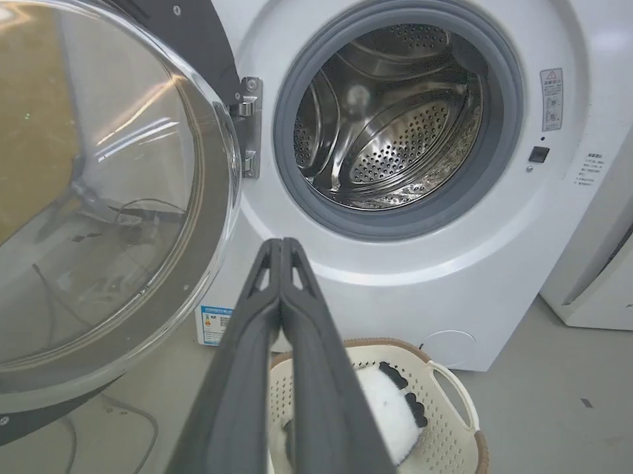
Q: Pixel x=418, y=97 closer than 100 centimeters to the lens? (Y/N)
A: Y
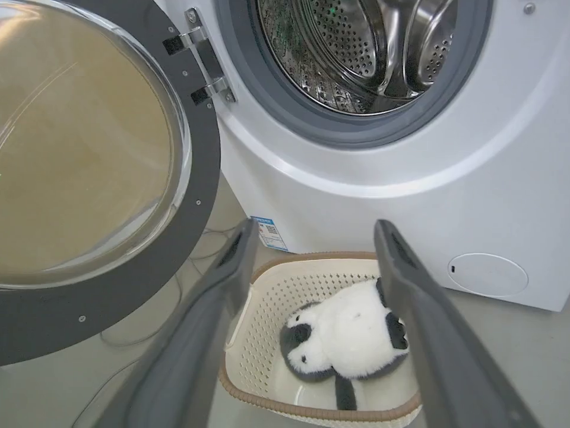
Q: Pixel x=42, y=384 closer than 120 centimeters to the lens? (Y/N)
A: Y
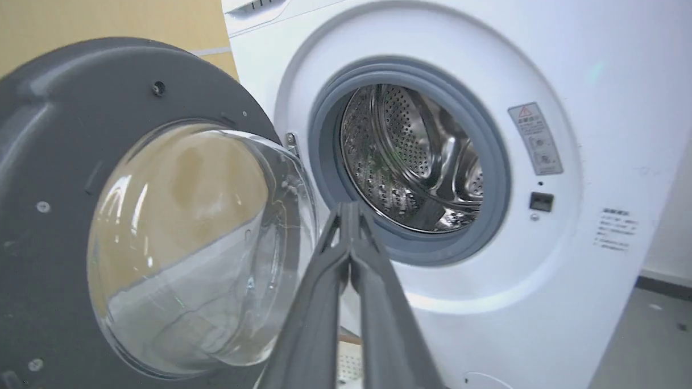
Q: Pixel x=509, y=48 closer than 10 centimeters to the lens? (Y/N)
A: N
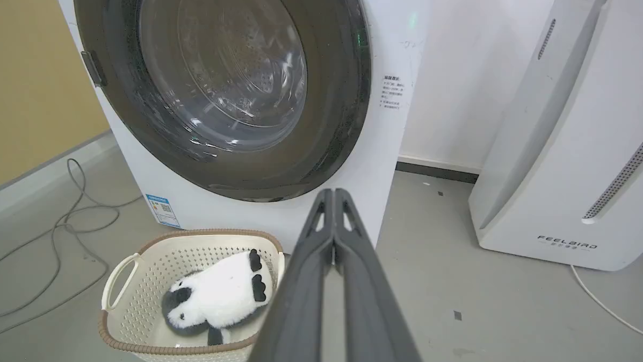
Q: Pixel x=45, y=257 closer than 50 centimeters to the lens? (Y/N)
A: N
